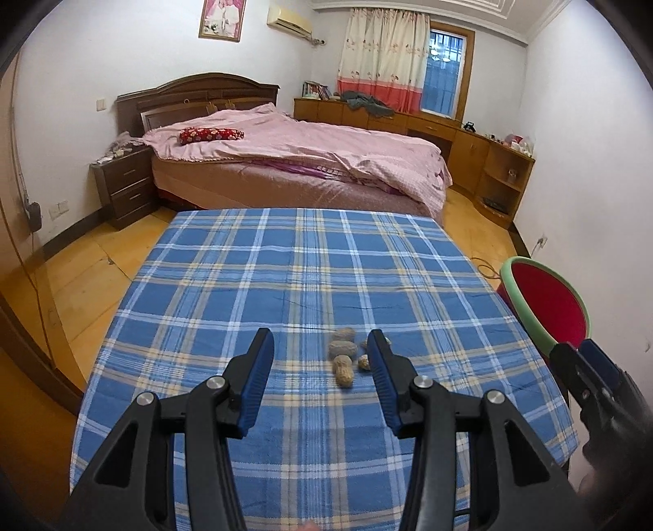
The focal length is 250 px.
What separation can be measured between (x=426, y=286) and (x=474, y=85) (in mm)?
3564

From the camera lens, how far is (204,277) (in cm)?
31.4

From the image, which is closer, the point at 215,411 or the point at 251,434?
the point at 215,411

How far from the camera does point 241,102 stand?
215.8cm

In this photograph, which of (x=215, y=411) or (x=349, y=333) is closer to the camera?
(x=215, y=411)

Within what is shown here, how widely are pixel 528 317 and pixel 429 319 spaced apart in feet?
0.568

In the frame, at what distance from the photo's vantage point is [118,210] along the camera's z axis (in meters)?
1.276

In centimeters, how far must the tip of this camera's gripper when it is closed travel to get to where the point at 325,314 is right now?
15.7

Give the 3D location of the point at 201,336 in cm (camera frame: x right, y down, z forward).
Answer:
(-13.1, 7.1, 24.1)

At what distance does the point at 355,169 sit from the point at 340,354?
849 mm

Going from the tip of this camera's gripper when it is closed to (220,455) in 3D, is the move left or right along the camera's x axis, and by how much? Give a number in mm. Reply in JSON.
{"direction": "left", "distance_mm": 26}

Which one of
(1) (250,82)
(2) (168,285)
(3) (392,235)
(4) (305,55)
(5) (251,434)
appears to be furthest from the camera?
(4) (305,55)

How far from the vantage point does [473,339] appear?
26.7 centimetres

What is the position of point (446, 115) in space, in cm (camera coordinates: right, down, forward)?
(170.6, -212.9, 268.7)

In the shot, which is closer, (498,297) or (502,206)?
(498,297)

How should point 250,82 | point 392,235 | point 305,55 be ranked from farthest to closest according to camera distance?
point 305,55 > point 250,82 > point 392,235

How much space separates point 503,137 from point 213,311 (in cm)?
369.3

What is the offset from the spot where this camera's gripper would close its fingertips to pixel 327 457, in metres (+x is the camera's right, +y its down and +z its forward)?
(0.004, 0.115, 0.030)

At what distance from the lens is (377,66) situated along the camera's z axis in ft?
8.382

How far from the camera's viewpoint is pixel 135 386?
6.99 inches

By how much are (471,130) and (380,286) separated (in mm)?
3364

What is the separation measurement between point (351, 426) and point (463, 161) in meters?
3.138

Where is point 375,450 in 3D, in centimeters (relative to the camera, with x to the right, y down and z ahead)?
(4.4, 15.0, 16.6)

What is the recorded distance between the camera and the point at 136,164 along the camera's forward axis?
1265 millimetres

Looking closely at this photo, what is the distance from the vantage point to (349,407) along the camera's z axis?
0.199m

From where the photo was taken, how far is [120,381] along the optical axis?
0.176 meters

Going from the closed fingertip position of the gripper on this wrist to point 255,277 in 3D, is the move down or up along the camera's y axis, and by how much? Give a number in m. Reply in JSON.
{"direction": "up", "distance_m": 0.025}
